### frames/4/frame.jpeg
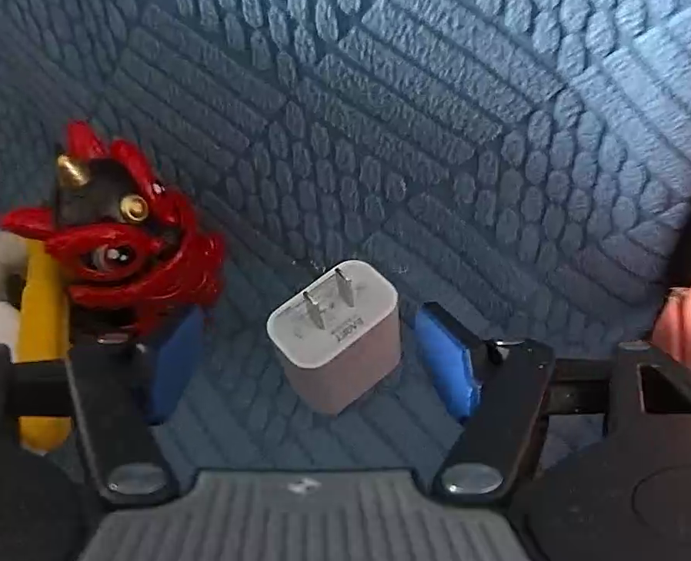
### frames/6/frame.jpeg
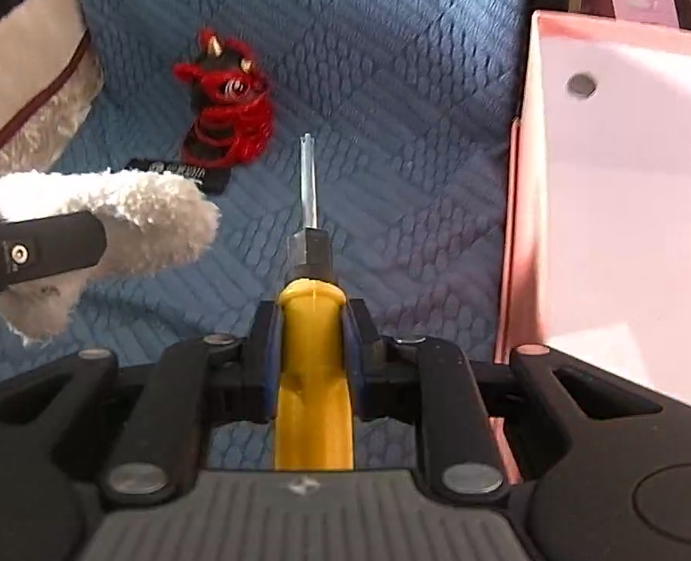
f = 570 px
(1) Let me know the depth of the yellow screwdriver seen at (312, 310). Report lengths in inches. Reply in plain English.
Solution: The depth is 5.0in.
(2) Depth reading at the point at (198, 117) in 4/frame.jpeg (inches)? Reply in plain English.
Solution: That's 8.6in.
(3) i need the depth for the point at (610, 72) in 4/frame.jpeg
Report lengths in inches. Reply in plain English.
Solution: Close to 5.9in.
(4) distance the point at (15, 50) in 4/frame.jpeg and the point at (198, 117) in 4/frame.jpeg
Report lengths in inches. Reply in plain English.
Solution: Just about 3.8in.
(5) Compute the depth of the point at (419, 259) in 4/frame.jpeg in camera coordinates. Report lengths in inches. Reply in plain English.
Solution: About 9.2in.
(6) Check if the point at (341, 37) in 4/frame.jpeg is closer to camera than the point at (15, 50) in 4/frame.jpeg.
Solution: Yes.
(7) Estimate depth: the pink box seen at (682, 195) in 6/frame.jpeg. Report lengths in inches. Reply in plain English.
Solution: I'd estimate 14.0in.
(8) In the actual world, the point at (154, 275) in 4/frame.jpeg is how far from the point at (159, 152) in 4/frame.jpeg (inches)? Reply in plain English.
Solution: My estimate is 2.2in.
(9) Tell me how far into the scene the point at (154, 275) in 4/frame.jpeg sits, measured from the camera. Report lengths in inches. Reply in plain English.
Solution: Roughly 9.5in.
